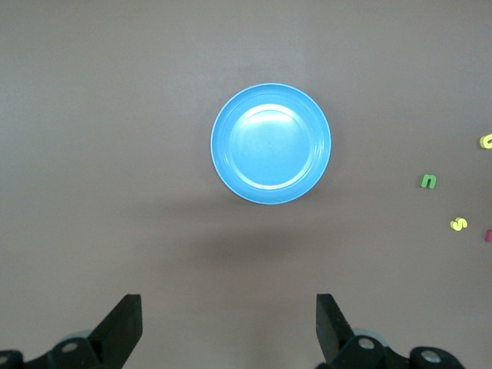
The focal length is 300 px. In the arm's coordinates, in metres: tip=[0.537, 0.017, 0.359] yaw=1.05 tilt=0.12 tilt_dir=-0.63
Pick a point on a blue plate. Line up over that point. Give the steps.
Blue plate: at (270, 143)
Spot straight below the gripper: (244, 181)
Offset right in the image ≈ 0.045 m
Offset up in the image ≈ 0.065 m
Image right, in the arm's axes = (cos(yaw), sin(yaw)) = (cos(1.05), sin(1.05)) = (0.498, 0.867)
Image up, in the arm's axes = (-sin(yaw), cos(yaw)) = (-0.867, 0.498)
Move = offset right × image right + offset up × image up = 0.045 × (0.498, 0.867) + 0.065 × (-0.867, 0.498) = (-0.034, 0.071) m
Goal = tip + move = (0.537, 0.017) + (-0.034, 0.071) = (0.503, 0.088) m
Distance to move = √((-0.034)² + 0.071²) = 0.079 m
Already lined up (within 0.02 m)? 0.079 ≥ 0.02, so no
